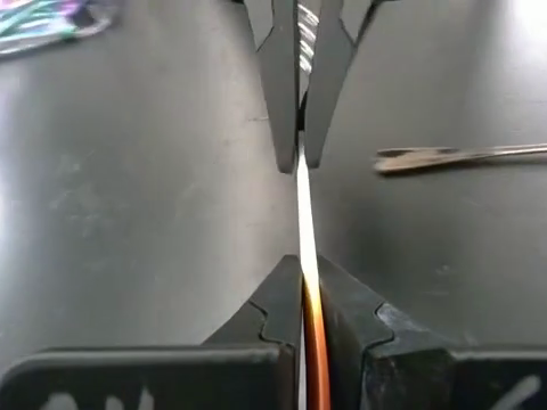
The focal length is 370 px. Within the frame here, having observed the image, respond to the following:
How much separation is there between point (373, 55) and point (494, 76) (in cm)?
8.1

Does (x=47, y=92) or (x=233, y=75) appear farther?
(x=47, y=92)

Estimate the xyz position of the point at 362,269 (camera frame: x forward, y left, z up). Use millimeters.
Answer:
(187, -45, -33)

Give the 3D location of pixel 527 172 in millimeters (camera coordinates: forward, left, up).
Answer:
(194, -134, 17)

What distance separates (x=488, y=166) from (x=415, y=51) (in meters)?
0.108

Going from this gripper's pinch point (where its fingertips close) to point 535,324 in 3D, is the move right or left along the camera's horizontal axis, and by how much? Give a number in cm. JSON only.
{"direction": "right", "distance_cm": 10.2}

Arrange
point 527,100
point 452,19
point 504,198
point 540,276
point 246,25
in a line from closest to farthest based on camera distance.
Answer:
point 540,276 < point 504,198 < point 527,100 < point 452,19 < point 246,25

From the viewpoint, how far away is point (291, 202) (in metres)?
0.218

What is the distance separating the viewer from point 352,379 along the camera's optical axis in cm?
6.5

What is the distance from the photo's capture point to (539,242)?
0.174 m

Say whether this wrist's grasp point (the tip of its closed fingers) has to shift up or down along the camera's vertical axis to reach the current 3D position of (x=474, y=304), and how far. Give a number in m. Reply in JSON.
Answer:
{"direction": "down", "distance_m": 0.025}

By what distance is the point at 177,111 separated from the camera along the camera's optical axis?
0.286 m

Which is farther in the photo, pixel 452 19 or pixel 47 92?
pixel 47 92

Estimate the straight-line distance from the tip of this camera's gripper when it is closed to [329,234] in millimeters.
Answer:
94

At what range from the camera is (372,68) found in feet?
0.860

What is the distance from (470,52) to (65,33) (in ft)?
1.293

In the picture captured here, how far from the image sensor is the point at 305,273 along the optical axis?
0.303 feet

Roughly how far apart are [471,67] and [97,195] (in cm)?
26.8

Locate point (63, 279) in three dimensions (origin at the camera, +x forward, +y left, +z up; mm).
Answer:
(226, 130, -46)

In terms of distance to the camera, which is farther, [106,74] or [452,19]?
[106,74]

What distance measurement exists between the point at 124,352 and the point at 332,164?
201 millimetres

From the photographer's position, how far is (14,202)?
274 millimetres

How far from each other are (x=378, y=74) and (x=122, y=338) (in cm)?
23.2

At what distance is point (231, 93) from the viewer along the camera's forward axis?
282mm

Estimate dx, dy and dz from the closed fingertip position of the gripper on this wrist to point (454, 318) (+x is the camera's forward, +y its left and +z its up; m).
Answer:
(0.055, -0.072, -0.031)

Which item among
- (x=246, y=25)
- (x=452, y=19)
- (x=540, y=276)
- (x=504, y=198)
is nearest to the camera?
(x=540, y=276)

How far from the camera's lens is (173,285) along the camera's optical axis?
0.206 meters
